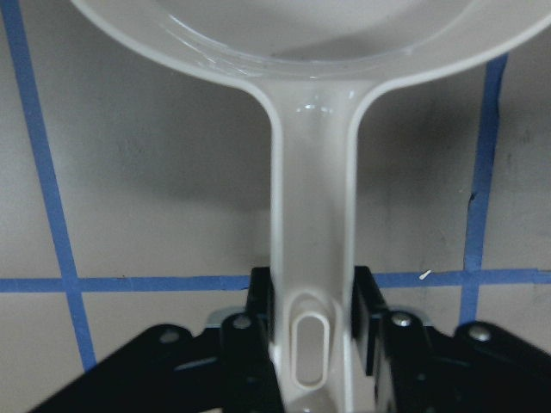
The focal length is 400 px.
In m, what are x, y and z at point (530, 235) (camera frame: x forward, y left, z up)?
(0.222, -0.141, -0.017)

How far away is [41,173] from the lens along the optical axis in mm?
222

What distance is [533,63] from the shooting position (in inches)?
7.92

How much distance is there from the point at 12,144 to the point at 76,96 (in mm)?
46

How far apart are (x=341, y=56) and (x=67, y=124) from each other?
14.9 centimetres

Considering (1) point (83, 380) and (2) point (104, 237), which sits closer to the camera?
(1) point (83, 380)

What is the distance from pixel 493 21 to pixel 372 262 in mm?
132

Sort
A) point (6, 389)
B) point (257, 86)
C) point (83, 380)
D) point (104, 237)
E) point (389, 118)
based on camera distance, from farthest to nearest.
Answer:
point (6, 389)
point (104, 237)
point (389, 118)
point (257, 86)
point (83, 380)

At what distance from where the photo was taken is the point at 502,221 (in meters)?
0.22

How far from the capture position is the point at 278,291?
14.9cm

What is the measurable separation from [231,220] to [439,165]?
118 mm

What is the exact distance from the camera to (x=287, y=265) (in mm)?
150

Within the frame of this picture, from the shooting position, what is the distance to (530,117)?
0.681 feet

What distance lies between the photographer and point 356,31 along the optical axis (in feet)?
0.59

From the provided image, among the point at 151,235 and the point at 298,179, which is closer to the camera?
the point at 298,179

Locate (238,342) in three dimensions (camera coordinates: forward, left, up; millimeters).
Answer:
(99, 10, -34)

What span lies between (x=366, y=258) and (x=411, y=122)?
79 mm

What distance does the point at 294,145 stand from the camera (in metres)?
0.15

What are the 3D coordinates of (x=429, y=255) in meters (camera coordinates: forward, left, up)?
(0.227, -0.085, -0.029)

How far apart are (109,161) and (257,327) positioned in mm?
155

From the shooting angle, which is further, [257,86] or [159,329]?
[257,86]

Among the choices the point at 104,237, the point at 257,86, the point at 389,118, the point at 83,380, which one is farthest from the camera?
the point at 104,237

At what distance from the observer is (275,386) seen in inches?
3.22
